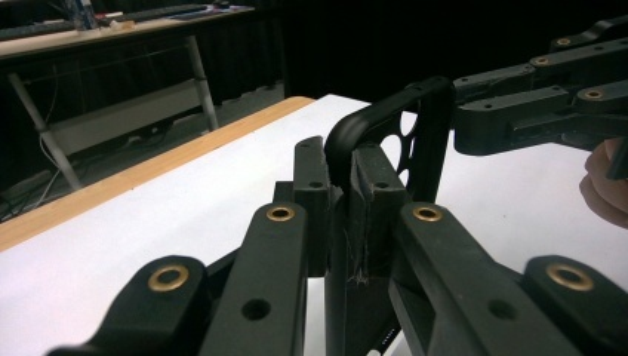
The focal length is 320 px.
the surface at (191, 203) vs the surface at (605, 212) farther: The surface at (191, 203).
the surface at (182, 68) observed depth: 2006 mm.
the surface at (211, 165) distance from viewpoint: 449 mm.
